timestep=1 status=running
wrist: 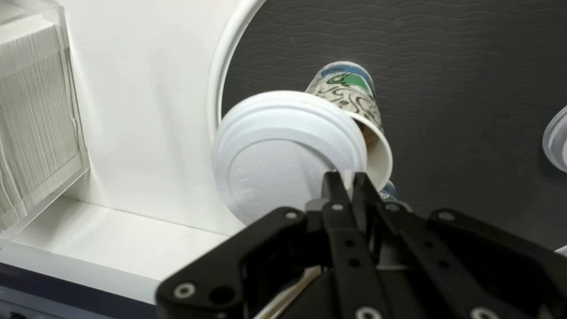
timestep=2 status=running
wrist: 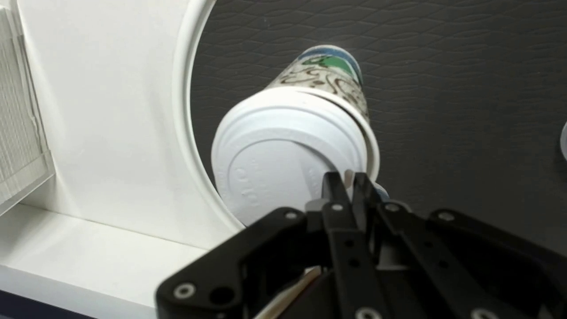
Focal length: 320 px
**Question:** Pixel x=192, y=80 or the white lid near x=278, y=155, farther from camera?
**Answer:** pixel x=192, y=80

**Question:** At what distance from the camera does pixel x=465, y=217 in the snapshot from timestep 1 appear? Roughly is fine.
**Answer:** 0.12 m

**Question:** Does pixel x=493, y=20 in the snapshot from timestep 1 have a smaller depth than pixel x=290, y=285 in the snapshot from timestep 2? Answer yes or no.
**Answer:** no

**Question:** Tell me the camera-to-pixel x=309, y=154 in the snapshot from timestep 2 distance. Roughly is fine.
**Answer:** 0.16 m

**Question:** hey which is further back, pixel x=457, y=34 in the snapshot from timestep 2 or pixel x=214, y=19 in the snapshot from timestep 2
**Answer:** pixel x=214, y=19 in the snapshot from timestep 2

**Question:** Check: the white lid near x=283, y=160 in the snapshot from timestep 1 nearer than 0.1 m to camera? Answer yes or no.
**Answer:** no

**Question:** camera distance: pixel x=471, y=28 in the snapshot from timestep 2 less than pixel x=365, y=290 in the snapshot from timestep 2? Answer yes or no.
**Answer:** no

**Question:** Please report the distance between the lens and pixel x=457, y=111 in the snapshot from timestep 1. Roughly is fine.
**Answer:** 0.31 m

